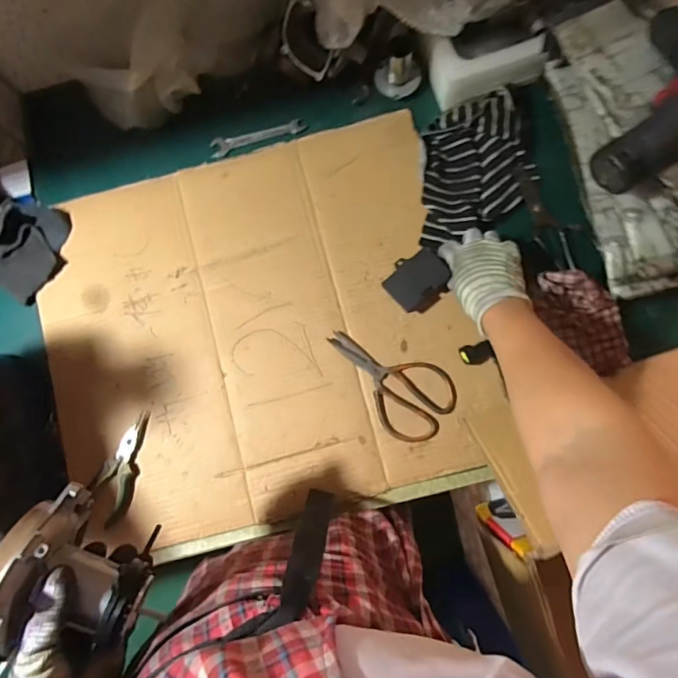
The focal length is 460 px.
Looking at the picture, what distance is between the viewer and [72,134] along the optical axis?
731mm

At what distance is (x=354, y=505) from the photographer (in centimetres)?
60.3

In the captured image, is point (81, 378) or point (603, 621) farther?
point (81, 378)

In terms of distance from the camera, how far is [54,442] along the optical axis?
0.658 meters

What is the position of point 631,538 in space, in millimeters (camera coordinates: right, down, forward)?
(144, 98, 227)

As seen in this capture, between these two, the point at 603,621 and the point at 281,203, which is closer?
the point at 603,621

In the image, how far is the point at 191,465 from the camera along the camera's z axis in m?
0.643

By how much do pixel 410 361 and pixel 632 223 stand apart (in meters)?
0.306

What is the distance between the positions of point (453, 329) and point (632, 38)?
1.255 ft

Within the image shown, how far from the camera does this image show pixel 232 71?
68.0cm

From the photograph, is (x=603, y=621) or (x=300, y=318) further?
(x=300, y=318)

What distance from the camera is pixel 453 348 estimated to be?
0.635 metres

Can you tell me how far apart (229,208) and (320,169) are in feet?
0.480

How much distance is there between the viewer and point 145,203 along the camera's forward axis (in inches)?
27.09

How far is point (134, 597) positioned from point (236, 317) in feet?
1.256

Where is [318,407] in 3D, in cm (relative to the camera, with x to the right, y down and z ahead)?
(-2.9, 9.5, 63.8)

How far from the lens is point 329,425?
0.634 metres

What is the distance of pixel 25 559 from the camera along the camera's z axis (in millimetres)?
324

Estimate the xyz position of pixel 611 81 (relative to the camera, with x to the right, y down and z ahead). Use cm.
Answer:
(30.2, -28.5, 51.1)

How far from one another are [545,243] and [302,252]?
1.124 ft

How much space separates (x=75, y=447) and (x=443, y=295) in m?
0.560
